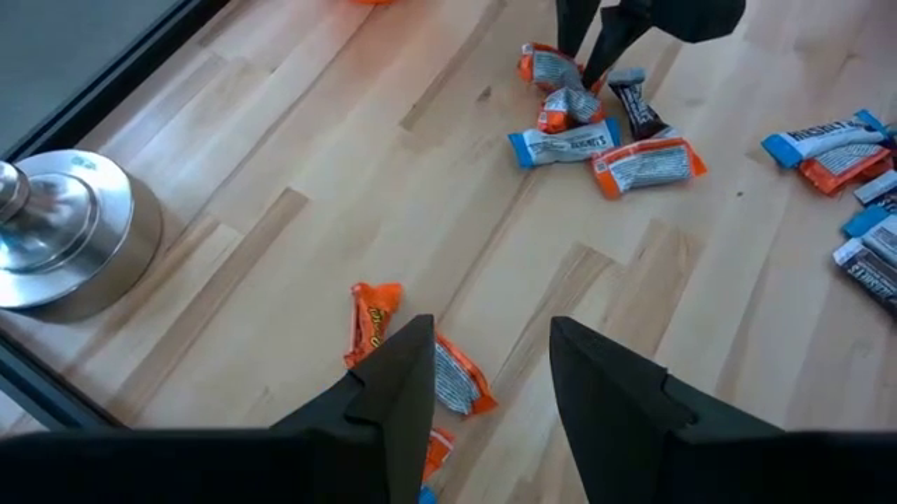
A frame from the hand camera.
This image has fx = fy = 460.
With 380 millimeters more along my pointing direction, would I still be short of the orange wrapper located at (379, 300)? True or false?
False
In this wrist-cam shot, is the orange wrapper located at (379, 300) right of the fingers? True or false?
False
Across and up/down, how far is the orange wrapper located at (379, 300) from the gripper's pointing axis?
Left 62 millimeters, then down 81 millimeters
